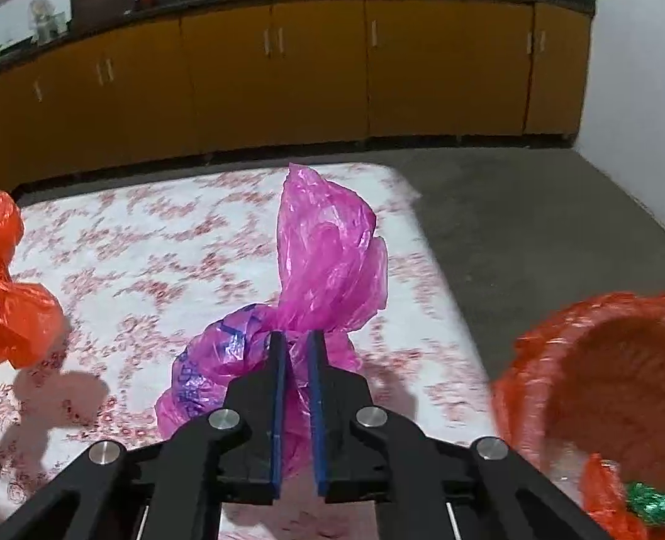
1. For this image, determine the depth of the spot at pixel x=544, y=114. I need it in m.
1.605 m
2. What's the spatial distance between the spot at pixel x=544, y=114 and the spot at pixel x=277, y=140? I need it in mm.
1319 mm
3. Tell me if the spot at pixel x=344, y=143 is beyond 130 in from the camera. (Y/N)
N
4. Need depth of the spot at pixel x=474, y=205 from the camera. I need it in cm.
133.1 cm
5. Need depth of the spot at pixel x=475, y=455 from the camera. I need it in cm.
6.8 cm
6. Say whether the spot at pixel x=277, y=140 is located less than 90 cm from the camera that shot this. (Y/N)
N
